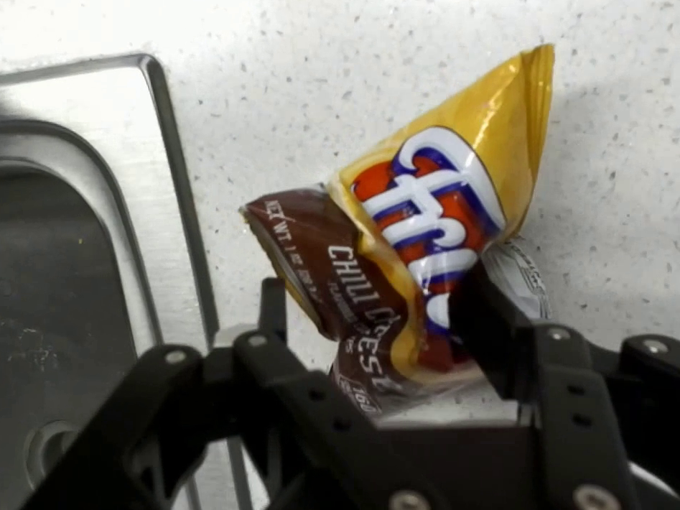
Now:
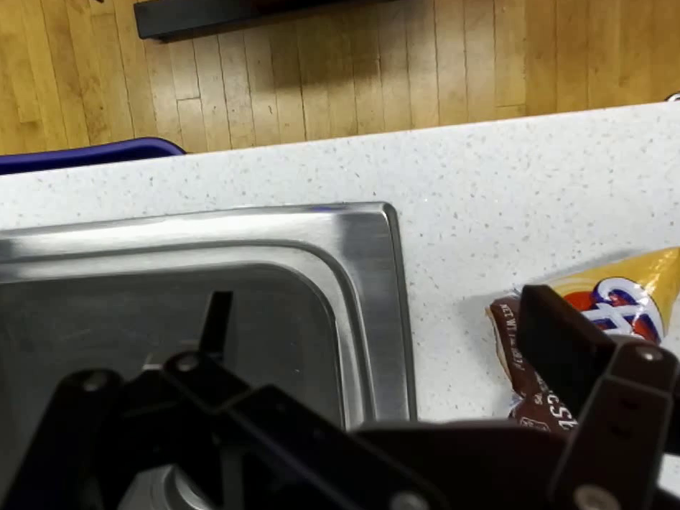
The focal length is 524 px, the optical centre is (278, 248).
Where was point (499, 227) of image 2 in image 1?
[307, 80]
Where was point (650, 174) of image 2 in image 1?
out of view
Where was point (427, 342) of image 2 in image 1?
[228, 265]
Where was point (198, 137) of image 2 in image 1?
hidden
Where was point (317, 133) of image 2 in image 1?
hidden
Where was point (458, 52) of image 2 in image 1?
out of view
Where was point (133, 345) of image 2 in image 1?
out of view
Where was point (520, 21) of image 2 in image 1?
out of view
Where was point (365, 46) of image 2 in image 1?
out of view
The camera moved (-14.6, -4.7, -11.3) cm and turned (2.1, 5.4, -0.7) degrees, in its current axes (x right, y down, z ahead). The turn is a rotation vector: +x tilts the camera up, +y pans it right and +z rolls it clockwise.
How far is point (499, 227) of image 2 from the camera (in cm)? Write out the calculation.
Same point in image 1: (307, 80)
Lens distortion: small
Corrected for the turn = (307, 80) rotated by (-2.1, -5.4, 0.7) degrees = (259, 101)
Disparity in x = 259 - 499 = -240 px
Pixels from centre = 259 - 278 = -19 px
Depth = (focal length × move right - pixels from centre × move ahead) / disparity = (524 × (-14.6) - (-19) × (-11.3)) / (-240) = (-7650.4 - 214.7) / (-240) = -7865.1 / (-240) = 32.8 cm
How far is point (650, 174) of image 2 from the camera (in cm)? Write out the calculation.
Same point in image 1: out of view, so can't triangulate
Depth by eye ≈ 30.7 cm
